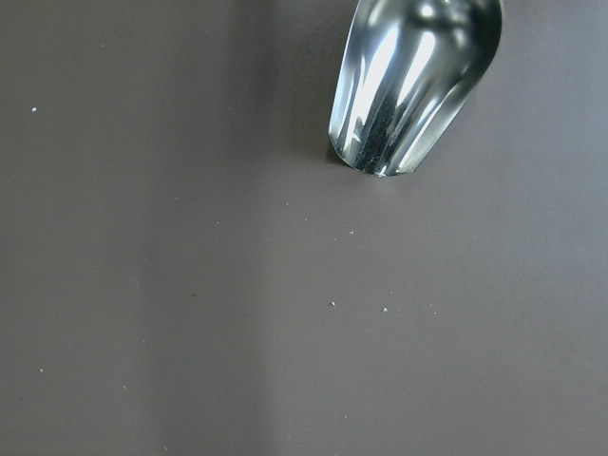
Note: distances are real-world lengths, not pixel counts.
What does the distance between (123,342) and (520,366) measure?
0.303m

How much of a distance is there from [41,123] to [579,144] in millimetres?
405

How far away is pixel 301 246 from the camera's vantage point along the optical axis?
332mm

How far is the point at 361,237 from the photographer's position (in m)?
0.332

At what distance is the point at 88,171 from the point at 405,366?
282 millimetres

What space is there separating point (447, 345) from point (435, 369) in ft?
0.067

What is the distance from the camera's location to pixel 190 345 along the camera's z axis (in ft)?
1.101

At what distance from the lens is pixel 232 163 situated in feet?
1.085

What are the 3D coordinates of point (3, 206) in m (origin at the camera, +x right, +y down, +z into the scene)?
(-0.230, -0.015, 0.334)

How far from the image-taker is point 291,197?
13.04 inches

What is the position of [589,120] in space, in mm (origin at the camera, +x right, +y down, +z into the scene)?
(212, -80, 327)

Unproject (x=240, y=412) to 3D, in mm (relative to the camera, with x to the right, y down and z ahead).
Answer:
(-49, 143, 337)

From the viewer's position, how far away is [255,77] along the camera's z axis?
0.328m

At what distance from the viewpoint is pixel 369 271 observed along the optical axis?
13.09 inches

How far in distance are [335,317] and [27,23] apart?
32.2 cm

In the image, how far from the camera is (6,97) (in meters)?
0.331

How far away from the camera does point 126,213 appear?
0.333 m

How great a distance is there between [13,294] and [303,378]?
9.10 inches
